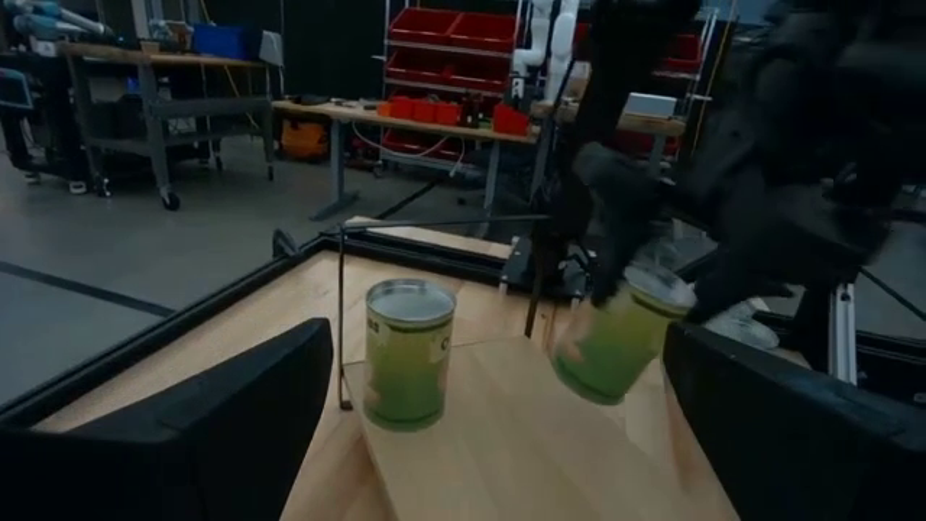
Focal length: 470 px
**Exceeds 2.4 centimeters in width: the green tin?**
Yep

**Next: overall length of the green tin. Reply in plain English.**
The length of the green tin is about 11.1 centimeters.

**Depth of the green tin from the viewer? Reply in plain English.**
The camera's distance to the green tin comes out to 33.2 centimeters.

